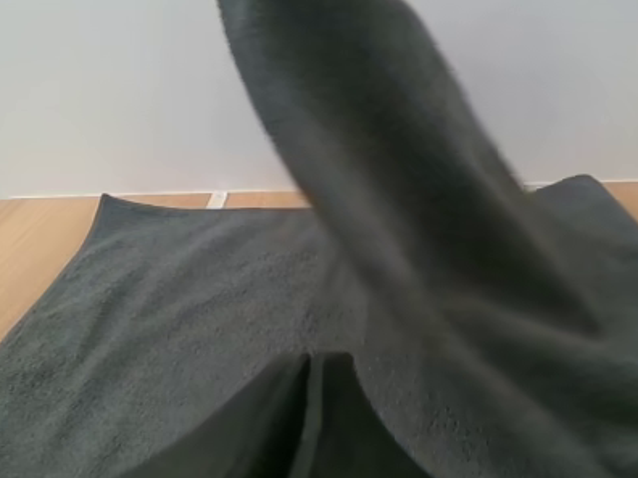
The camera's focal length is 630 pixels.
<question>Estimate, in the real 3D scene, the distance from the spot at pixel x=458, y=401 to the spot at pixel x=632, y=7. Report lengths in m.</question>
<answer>About 0.294 m apart.</answer>
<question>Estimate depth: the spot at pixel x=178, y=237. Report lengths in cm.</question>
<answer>The camera is 45.1 cm from the spot at pixel x=178, y=237.</answer>
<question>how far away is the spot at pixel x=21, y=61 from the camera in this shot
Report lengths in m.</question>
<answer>I'd estimate 0.471 m.</answer>
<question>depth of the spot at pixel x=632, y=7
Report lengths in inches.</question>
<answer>15.7 in or so.</answer>
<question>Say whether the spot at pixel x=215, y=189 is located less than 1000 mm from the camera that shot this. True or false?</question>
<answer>True</answer>
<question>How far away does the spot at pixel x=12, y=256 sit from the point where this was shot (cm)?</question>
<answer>It's about 45.7 cm away.</answer>
